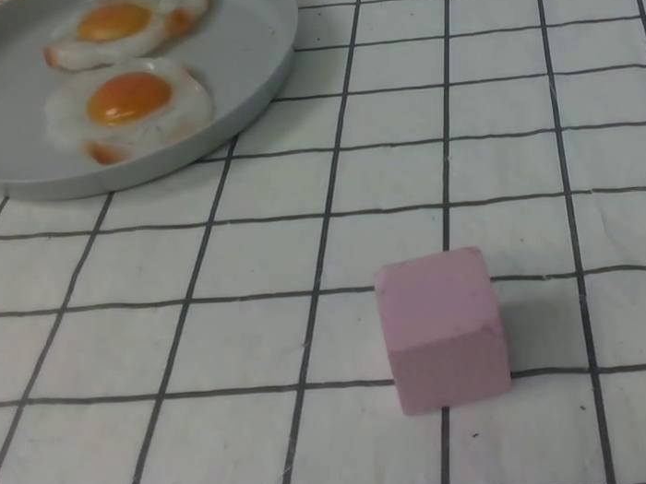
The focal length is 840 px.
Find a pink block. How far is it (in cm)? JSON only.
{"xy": [435, 294], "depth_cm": 25.1}
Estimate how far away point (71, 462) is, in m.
0.27
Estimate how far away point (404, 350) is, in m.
0.24
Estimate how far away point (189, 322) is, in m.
0.30
